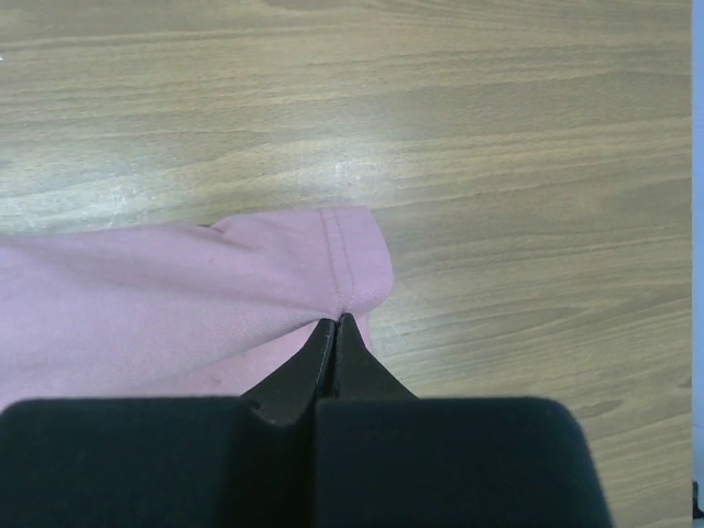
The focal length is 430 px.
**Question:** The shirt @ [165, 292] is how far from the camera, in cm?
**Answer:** 21.6 centimetres, roughly.

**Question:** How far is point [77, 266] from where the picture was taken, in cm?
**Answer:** Close to 21.6 centimetres.

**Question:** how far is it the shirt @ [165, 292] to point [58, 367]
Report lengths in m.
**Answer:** About 0.063 metres.

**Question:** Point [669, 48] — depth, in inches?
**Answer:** I'd estimate 11.3 inches.

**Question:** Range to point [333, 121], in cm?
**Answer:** Maybe 25.3 centimetres.

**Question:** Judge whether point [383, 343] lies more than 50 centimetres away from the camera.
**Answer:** No

